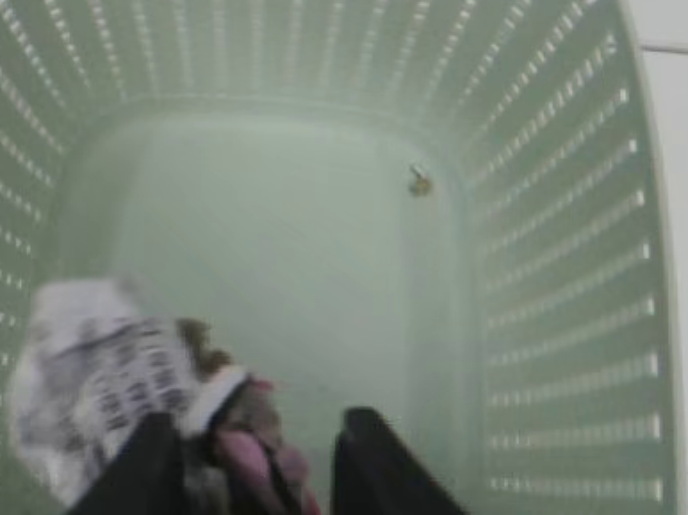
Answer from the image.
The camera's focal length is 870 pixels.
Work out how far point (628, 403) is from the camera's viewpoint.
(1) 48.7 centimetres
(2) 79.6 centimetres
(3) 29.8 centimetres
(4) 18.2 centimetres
(4) 18.2 centimetres

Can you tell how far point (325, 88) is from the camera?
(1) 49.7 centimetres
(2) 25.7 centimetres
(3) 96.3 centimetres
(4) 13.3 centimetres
(2) 25.7 centimetres

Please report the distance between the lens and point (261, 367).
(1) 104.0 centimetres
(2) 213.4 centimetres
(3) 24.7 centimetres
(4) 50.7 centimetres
(3) 24.7 centimetres

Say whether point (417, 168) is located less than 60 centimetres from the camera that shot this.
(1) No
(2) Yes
(2) Yes

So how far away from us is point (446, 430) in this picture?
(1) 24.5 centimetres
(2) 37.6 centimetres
(1) 24.5 centimetres

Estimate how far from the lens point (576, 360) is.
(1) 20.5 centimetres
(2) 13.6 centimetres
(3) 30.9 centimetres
(1) 20.5 centimetres

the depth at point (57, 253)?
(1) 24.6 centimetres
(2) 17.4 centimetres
(1) 24.6 centimetres

